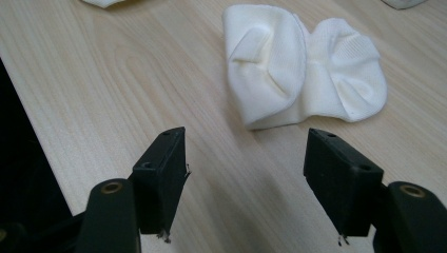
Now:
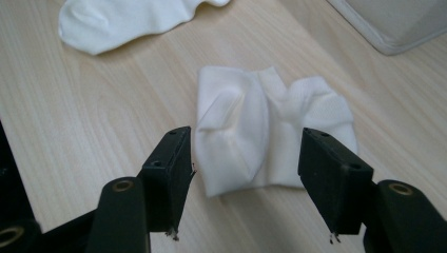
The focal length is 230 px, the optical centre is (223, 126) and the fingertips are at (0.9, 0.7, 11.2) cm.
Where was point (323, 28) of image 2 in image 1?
out of view
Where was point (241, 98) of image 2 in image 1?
[270, 35]
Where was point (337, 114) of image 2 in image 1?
[364, 51]
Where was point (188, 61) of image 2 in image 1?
[207, 15]
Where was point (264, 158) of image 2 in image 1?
[300, 90]
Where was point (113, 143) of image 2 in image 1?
[134, 88]
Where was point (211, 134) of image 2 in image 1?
[244, 66]
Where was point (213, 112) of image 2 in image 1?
[246, 43]
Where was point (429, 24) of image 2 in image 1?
out of view
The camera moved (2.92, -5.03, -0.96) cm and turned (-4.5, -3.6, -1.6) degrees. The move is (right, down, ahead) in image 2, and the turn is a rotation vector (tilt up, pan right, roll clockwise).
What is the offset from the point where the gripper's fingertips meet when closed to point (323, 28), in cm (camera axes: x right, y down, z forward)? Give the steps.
Match in image 1: out of view, so can't triangulate
Depth by eye: about 19.1 cm
Right of the camera = (x - centre x) * depth / focal length = (323 - 223) * 19.1 / 230 = 8.3 cm
Down from the camera = (y - centre y) * depth / focal length = (28 - 126) * 19.1 / 230 = -8.1 cm
From the fingertips = (right, down, depth) - fingertips = (8.3, -8.1, 19.1) - (0.9, 0.7, 11.2) = (7.4, -8.8, 7.9) cm
Between the fingers? no
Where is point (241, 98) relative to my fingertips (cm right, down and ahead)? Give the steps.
Match in image 1: (270, 35)
Lens distortion: small
With the camera's turn undone = (270, 35) rotated by (4.5, 3.6, 1.6) degrees = (290, 13)
Shift in y = 13 - 98 = -85 px
Pixels from centre = 13 - 126 = -113 px
Depth = (focal length * move down - pixels from centre * move ahead) / shift = (230 * (-5.03) - (-113) * (-0.96)) / (-85) = (-1156.9 - 108.48) / (-85) = -1265.38 / (-85) = 14.9 cm
Right of the camera = (x - centre x) * depth / focal length = (241 - 223) * 14.9 / 230 = 1.2 cm
Down from the camera = (y - centre y) * depth / focal length = (98 - 126) * 14.9 / 230 = -1.8 cm
From the fingertips = (right, down, depth) - fingertips = (1.2, -1.8, 14.9) - (0.9, 0.7, 11.2) = (0.3, -2.5, 3.7) cm
Between the fingers? no
